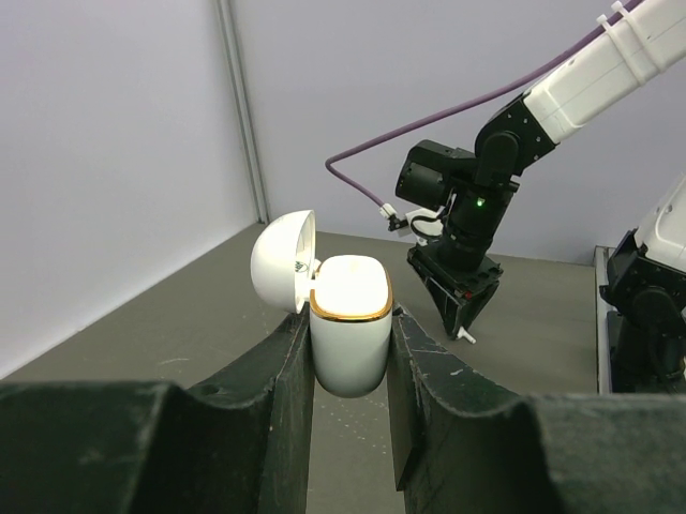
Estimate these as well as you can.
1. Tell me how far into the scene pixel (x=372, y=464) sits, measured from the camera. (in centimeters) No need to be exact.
40 centimeters
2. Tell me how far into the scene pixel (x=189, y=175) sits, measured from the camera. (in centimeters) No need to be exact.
84 centimeters
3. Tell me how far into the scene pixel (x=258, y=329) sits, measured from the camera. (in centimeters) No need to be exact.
61 centimeters
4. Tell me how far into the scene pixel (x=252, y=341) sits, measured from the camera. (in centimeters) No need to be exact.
59 centimeters
